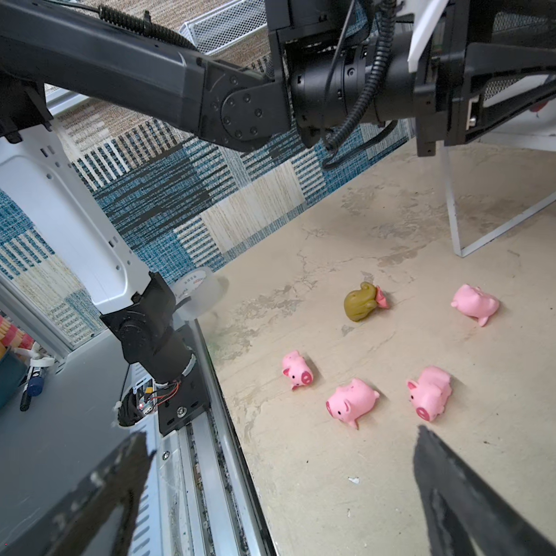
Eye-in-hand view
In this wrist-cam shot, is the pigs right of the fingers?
Yes.
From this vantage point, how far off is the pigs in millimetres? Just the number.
298
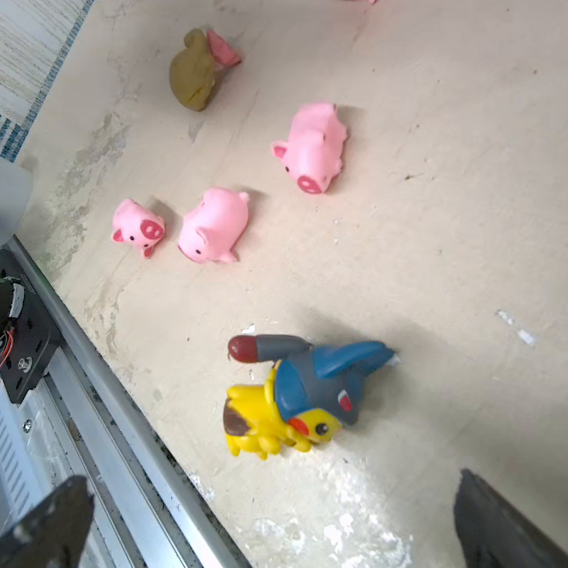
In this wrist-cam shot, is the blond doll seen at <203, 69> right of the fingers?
No.
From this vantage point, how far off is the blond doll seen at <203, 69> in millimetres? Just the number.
272
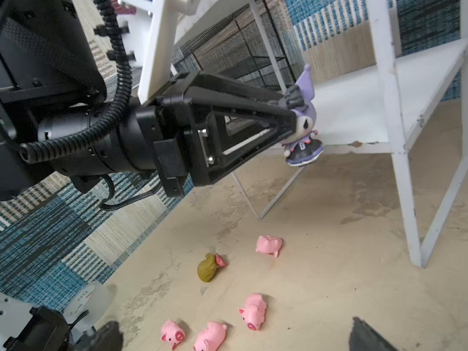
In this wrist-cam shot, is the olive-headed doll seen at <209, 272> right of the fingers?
No.
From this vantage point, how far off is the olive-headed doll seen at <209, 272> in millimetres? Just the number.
427
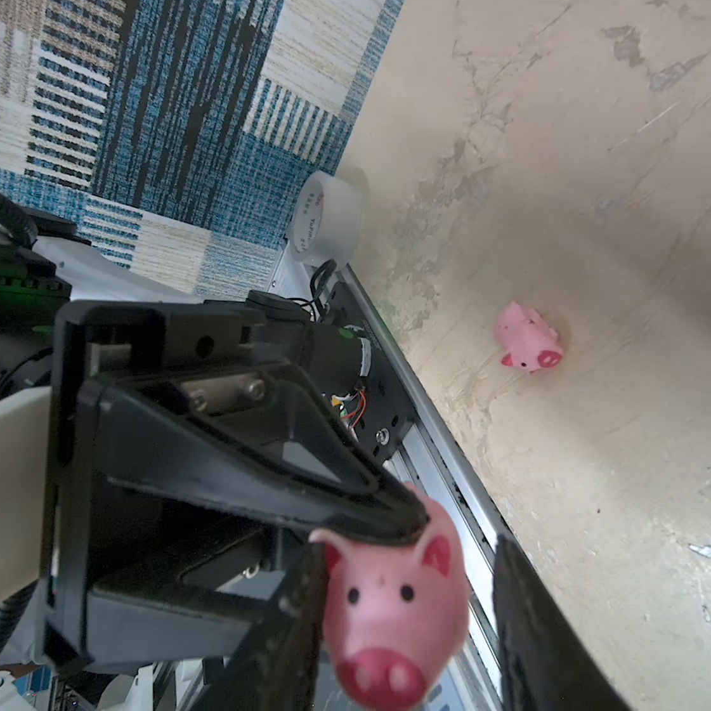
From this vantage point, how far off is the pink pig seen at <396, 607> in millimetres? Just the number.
86
